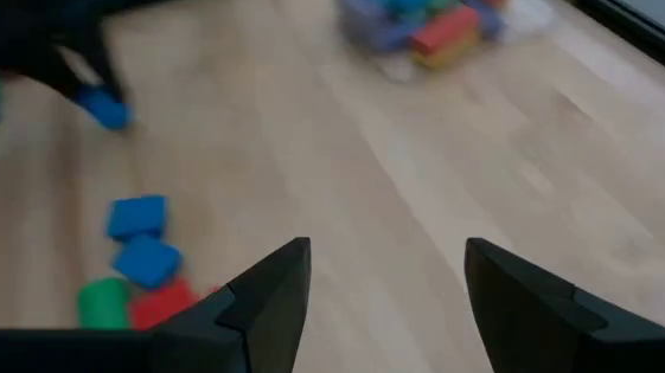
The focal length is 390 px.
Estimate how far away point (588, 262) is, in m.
0.262
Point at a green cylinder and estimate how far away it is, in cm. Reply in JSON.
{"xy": [103, 295], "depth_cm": 23.7}
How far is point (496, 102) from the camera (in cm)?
35.2
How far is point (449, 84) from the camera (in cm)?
36.8
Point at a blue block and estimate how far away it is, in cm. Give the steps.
Pixel: (148, 261)
Endpoints: (136, 283), (157, 240)
Size in pixels = √((157 - 136)² + (283 - 240)²) = 48 px
True size ≈ 3.0 cm
Distance from the camera = focal length · true size / size in pixels = 390 · 3.0 / 48 = 24.4 cm
